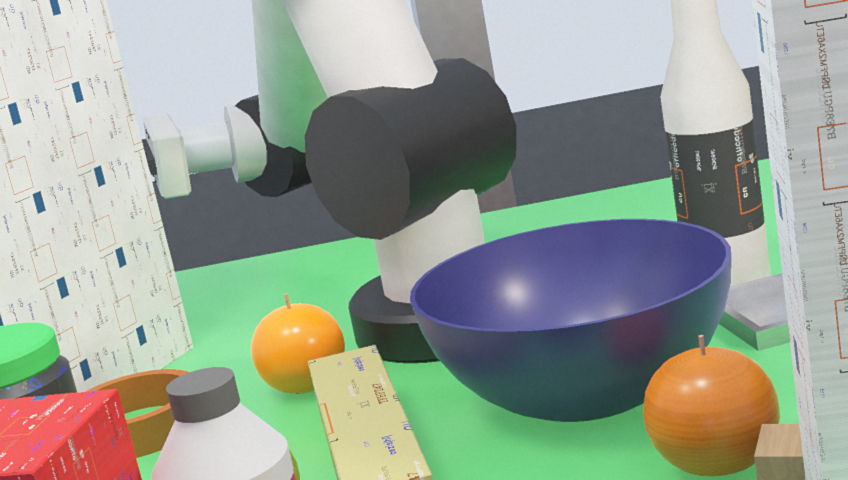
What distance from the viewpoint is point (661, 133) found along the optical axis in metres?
4.309

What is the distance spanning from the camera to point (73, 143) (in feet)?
2.915

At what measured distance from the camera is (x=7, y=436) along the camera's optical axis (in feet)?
1.752

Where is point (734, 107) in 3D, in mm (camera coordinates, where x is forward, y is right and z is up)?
(864, 208, 89)

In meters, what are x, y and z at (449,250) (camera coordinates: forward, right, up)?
(0.880, 0.017, -0.007)

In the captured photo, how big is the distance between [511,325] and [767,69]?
1.200 feet

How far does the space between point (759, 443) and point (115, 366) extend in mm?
490

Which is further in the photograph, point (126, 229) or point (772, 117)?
point (126, 229)

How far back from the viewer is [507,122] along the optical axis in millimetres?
892

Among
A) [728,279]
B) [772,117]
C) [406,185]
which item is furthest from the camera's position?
[406,185]

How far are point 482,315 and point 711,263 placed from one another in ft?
0.491

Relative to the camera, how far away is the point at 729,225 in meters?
0.884

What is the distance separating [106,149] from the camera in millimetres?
917

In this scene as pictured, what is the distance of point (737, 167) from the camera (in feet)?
2.869

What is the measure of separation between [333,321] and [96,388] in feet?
0.559

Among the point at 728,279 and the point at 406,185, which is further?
the point at 406,185

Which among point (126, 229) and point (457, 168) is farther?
point (126, 229)

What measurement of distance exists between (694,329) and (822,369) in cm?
19.6

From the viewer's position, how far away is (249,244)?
391.4cm

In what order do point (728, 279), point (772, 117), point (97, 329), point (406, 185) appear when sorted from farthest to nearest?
point (97, 329) > point (406, 185) > point (728, 279) > point (772, 117)

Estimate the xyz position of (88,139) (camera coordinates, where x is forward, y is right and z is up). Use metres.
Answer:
(0.901, -0.235, 0.070)

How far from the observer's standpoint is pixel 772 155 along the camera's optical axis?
523 millimetres

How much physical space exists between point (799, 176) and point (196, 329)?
2.137ft
